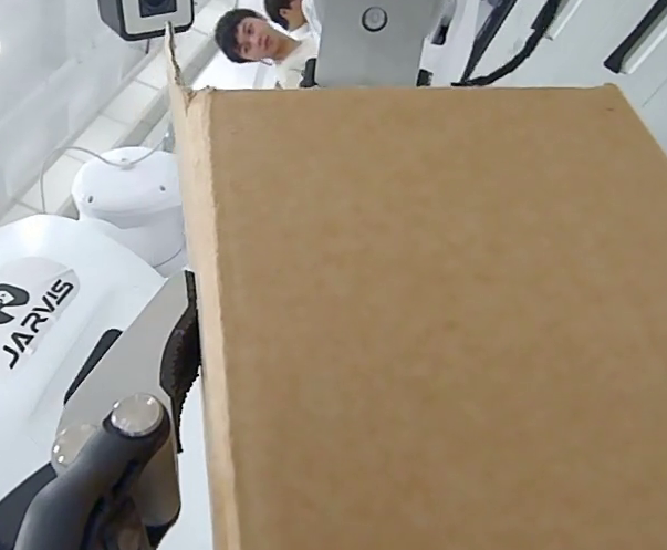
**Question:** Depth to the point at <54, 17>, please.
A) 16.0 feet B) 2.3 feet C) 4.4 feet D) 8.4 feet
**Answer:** A) 16.0 feet

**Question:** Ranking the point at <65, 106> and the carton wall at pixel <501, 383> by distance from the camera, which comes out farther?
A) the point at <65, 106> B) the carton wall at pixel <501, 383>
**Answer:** A) the point at <65, 106>

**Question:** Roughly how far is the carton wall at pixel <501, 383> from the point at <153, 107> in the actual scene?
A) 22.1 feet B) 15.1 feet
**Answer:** A) 22.1 feet

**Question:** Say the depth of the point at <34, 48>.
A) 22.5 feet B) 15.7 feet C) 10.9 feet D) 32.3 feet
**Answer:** B) 15.7 feet

